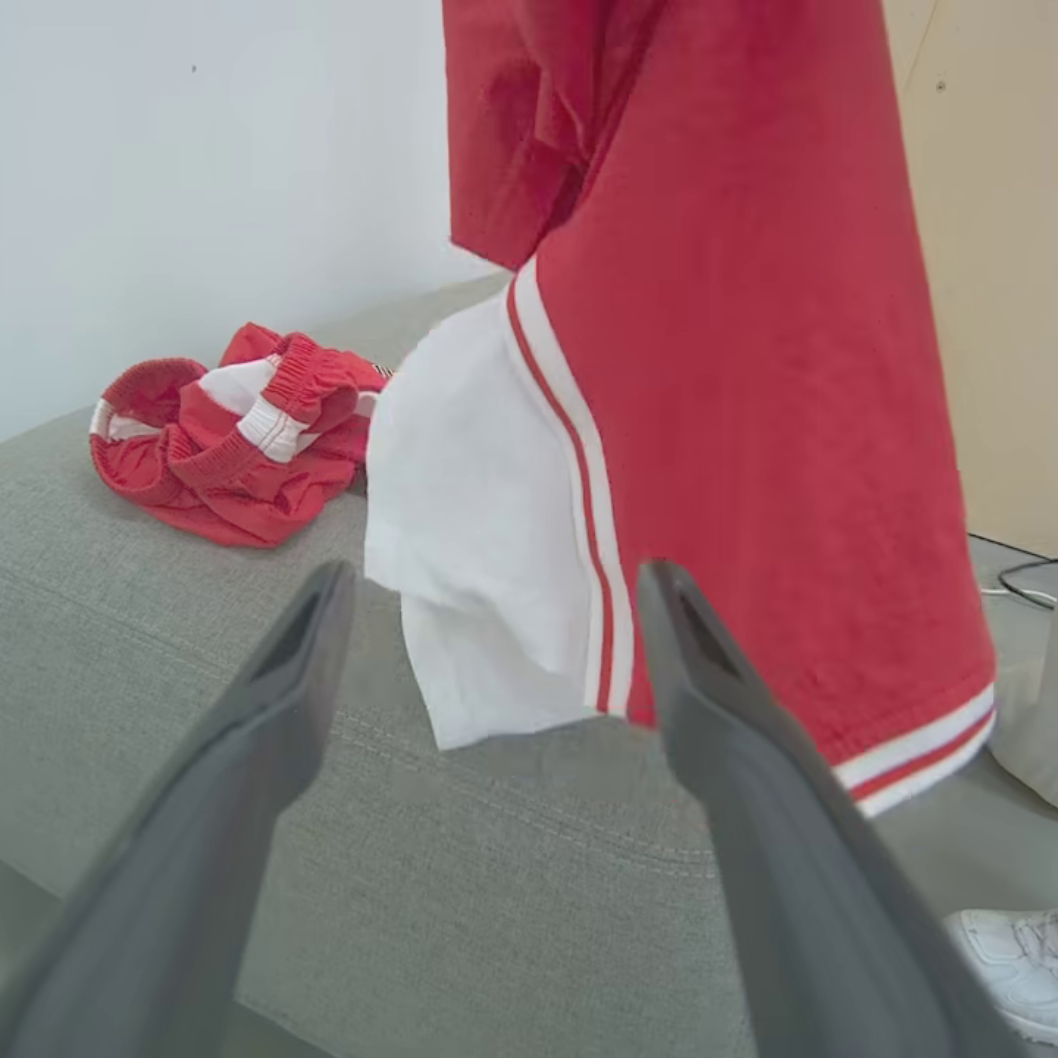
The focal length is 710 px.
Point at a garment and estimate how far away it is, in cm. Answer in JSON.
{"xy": [229, 443], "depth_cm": 34.5}
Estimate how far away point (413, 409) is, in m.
0.238
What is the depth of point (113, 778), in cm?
35.0
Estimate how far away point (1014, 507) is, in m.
1.519
